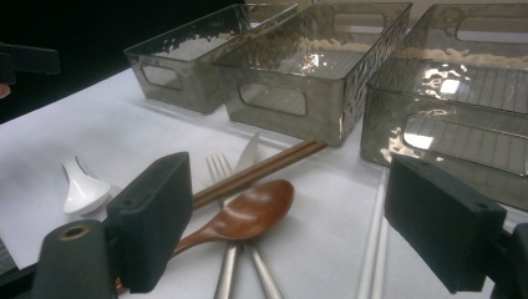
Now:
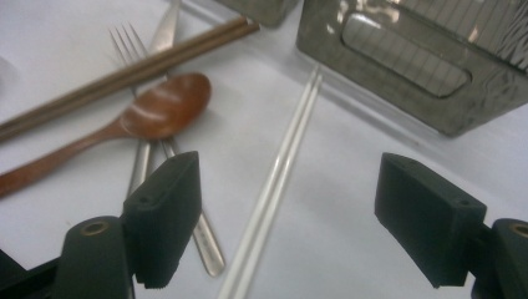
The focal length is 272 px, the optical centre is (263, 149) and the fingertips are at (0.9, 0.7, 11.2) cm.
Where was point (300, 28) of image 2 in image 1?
[362, 141]
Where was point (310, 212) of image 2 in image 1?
out of view
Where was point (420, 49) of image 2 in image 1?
[486, 132]
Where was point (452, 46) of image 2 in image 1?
[519, 123]
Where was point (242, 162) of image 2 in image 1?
[329, 264]
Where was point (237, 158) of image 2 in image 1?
[324, 260]
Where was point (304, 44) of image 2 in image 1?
[368, 154]
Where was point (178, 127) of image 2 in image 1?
[266, 226]
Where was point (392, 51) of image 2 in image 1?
[458, 142]
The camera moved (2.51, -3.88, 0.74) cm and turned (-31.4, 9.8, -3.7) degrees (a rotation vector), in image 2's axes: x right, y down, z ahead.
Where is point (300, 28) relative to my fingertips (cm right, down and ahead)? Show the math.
In image 1: (362, 141)
Lens distortion: small
With the camera's turn undone = (362, 141) rotated by (31.4, -9.8, 3.7) degrees = (329, -17)
Parallax in y = -17 − 28 = -45 px
Pixels from centre = -17 − 149 = -166 px
Depth = (focal length × move down − pixels from centre × move ahead) / parallax = (272 × (-3.88) − (-166) × 0.74) / (-45) = (-1055.36 − (-122.84)) / (-45) = -932.52 / (-45) = 20.7 cm
Right of the camera ≈ 2.9 cm
Down from the camera ≈ -9.4 cm
From the fingertips = (right, down, depth) − fingertips = (2.9, -9.4, 20.7) − (0.9, 0.7, 11.2) = (2.0, -10.1, 9.5) cm
Is that point where the fingertips would close? no
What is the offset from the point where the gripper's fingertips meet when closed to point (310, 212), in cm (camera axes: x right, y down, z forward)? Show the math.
In image 1: out of view, so can't triangulate
Depth by eye ≈ 18.7 cm
Right of the camera = (x − centre x) × depth / focal length = (310 − 263) × 18.7 / 272 = 3.2 cm
Down from the camera = (y − centre y) × depth / focal length = (212 − 149) × 18.7 / 272 = 4.3 cm
From the fingertips = (right, down, depth) − fingertips = (3.2, 4.3, 18.7) − (0.9, 0.7, 11.2) = (2.3, 3.6, 7.5) cm
Is that point where the fingertips would close? no
